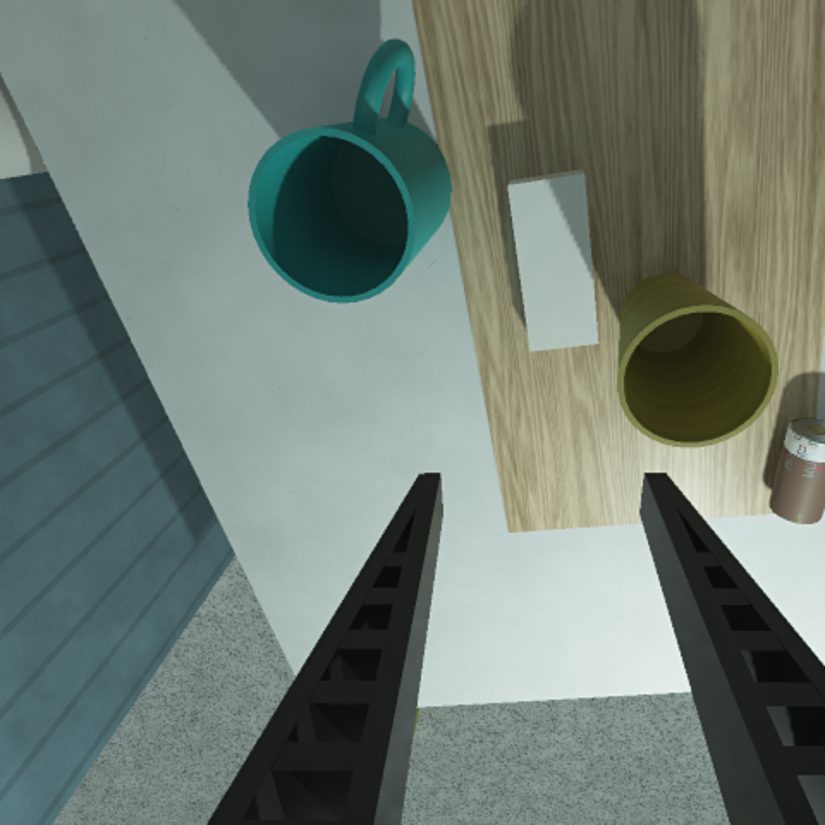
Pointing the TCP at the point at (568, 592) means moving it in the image down.
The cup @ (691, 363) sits 27.9 cm from the gripper's fingertips.
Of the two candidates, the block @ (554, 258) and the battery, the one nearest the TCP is the block.
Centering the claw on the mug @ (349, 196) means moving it 9.6 cm to the left and 0.8 cm up.
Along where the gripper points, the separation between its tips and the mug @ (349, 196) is 28.1 cm.
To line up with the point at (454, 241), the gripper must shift left.
